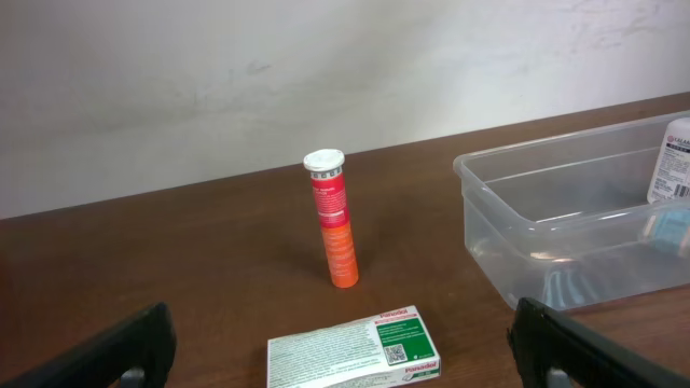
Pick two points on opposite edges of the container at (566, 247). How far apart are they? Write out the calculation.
True size ≈ 16.1 cm
Edge pixels: (569, 134), (600, 301)
Size in the image = √((600 - 569)² + (301 - 134)²) = 170 px
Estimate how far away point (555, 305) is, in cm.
28.3
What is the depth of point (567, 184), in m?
0.374
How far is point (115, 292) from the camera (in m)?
0.393
